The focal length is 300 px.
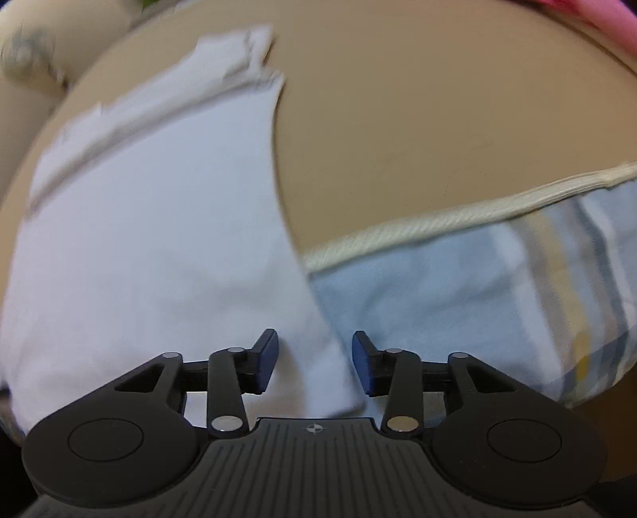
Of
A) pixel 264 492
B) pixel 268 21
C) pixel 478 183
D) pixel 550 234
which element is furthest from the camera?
pixel 268 21

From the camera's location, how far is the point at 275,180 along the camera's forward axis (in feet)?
0.681

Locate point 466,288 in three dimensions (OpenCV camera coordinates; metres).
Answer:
(0.081, 0.011, 0.152)

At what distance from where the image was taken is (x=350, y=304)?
0.162 meters

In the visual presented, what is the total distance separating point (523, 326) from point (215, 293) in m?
0.186

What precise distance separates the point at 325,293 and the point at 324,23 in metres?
0.379

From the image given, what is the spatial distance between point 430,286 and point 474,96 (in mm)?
191

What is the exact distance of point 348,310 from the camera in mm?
161

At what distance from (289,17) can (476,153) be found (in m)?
0.380

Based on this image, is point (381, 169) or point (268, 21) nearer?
point (381, 169)

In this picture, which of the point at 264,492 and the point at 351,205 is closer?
the point at 264,492

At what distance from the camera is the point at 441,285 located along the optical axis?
0.509 ft

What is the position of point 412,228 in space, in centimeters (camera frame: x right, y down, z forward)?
(5.5, -2.3, 17.0)

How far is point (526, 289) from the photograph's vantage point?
0.143 m

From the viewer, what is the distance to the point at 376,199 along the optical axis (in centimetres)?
18.8

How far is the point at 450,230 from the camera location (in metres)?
0.165

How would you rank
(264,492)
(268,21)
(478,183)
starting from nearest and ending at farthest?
(264,492), (478,183), (268,21)

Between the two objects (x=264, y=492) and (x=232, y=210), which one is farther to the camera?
(x=232, y=210)

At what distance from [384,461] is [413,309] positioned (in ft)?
0.376

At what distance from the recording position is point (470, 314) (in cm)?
14.6

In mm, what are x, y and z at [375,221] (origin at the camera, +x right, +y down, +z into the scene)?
(34, -28, 180)

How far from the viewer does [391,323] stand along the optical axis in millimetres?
155

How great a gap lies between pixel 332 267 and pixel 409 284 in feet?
0.148
